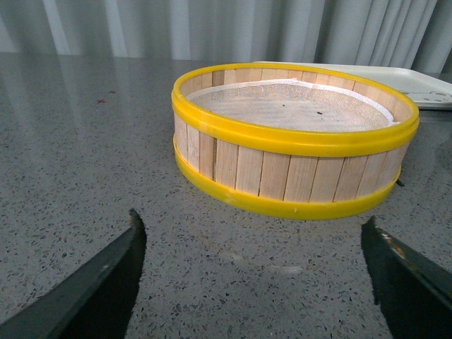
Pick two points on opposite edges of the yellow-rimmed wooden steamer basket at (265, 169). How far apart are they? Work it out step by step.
Actual size ~ 17.6 cm
Edge pixels: (175, 127), (403, 155)
Size in pixels = sqrt((403 - 175)**2 + (155 - 127)**2) = 230 px
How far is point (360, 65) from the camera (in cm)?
70.5
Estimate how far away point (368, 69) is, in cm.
67.1
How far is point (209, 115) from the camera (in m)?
0.19
